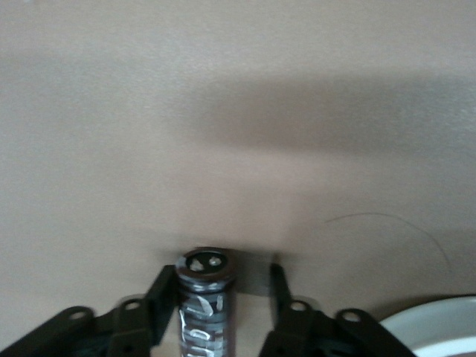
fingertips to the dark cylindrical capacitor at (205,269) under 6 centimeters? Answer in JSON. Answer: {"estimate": true}
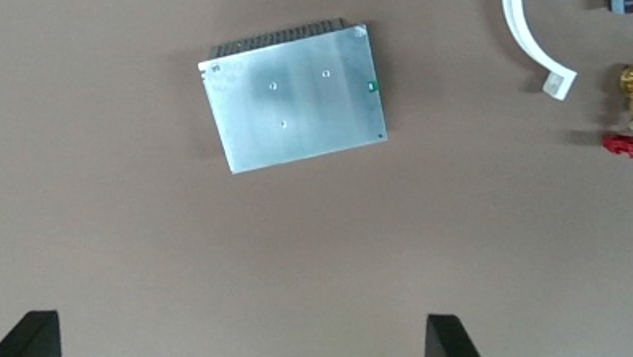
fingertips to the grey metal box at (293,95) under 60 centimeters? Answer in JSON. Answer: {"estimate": true}
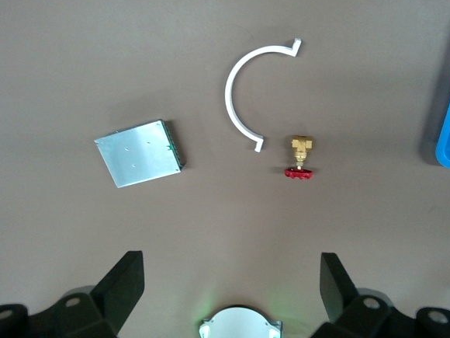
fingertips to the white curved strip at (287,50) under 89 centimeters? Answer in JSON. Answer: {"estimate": true}
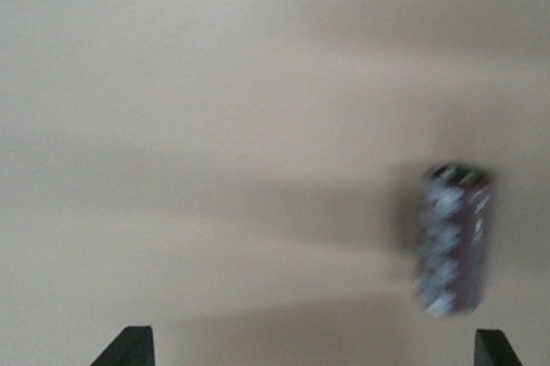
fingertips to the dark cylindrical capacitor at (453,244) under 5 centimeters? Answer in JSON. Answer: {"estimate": false}
